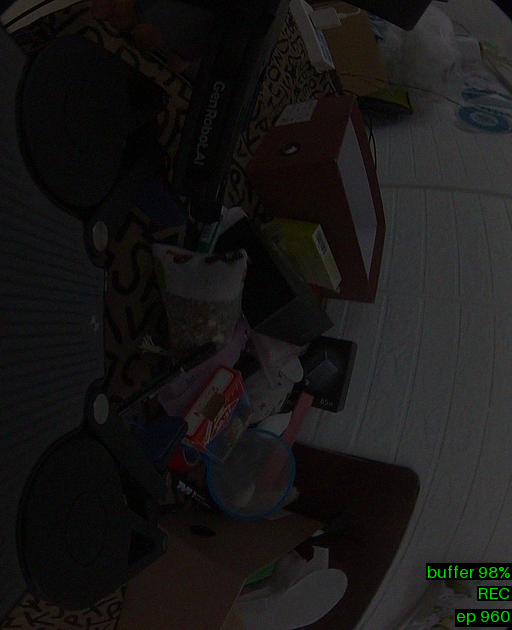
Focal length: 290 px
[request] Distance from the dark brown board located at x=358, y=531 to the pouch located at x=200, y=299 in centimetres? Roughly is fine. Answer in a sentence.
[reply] It's about 44 centimetres.
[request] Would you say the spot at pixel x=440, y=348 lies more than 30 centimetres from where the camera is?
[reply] Yes.
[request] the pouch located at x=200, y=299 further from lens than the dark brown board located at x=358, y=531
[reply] No.
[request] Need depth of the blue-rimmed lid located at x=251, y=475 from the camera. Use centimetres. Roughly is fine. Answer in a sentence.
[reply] It's roughly 28 centimetres from the lens.
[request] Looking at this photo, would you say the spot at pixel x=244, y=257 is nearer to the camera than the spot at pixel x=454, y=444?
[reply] Yes.
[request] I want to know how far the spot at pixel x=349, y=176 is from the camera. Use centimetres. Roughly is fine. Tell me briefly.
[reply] Roughly 45 centimetres.
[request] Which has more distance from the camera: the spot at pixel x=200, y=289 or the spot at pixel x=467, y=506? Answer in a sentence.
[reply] The farther one is the spot at pixel x=467, y=506.
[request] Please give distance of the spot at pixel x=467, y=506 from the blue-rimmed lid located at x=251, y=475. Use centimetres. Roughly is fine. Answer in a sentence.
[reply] My estimate is 38 centimetres.
